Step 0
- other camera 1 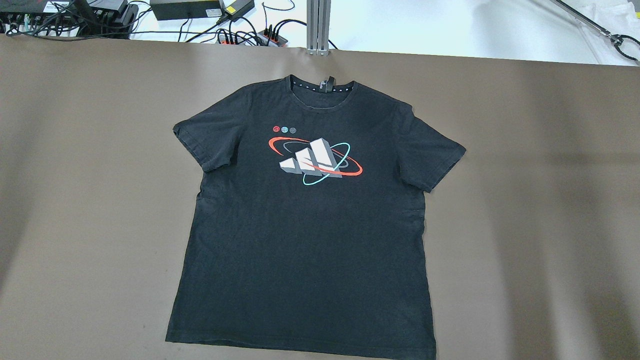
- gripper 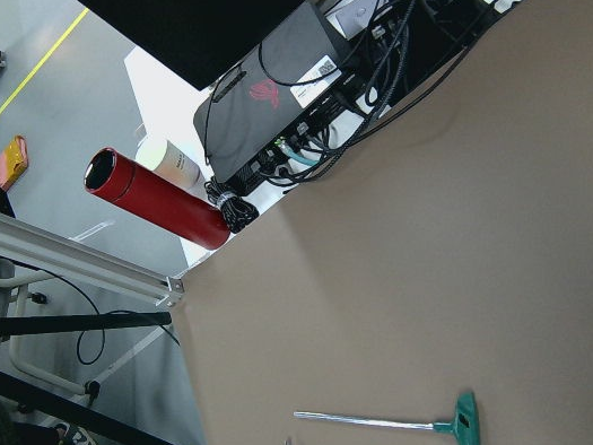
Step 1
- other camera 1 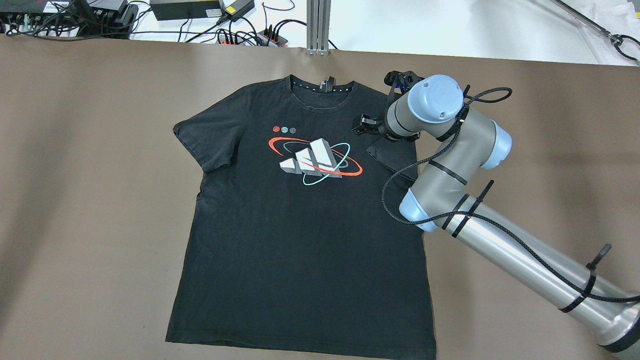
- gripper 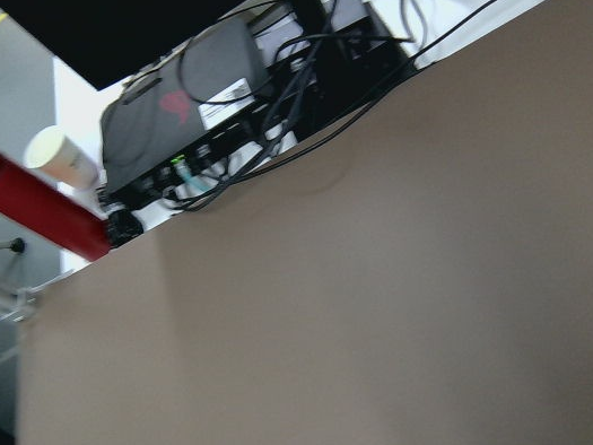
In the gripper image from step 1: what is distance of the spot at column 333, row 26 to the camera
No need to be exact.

The spot at column 333, row 26 sits about 61cm away.

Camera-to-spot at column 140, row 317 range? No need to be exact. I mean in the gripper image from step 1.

66cm or so.

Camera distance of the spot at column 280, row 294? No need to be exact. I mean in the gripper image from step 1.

It's about 56cm away.

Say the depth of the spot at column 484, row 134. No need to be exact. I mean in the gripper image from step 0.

Roughly 55cm from the viewpoint.

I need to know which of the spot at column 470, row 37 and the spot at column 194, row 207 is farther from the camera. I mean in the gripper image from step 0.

That would be the spot at column 194, row 207.

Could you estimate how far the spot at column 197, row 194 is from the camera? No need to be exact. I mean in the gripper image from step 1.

It's roughly 67cm from the lens.

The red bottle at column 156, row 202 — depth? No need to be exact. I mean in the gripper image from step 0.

70cm, roughly.

